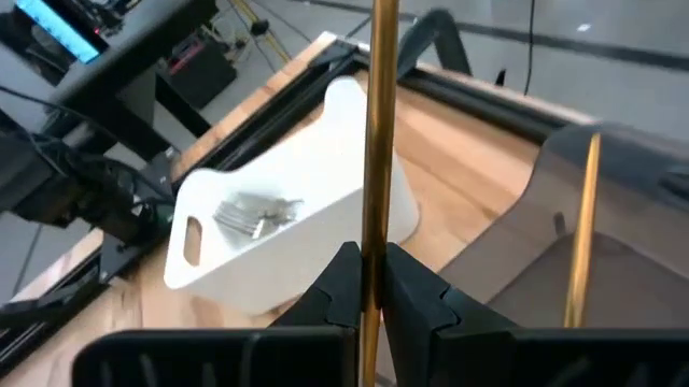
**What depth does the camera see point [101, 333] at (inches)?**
Roughly 15.7 in.

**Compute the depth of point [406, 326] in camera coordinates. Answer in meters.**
Roughly 0.078 m.

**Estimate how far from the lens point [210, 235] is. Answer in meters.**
Roughly 0.331 m.

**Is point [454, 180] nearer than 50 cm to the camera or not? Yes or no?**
Yes.

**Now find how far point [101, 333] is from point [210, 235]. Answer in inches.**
Roughly 8.1 in.

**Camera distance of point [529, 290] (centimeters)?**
Roughly 20.6 cm.

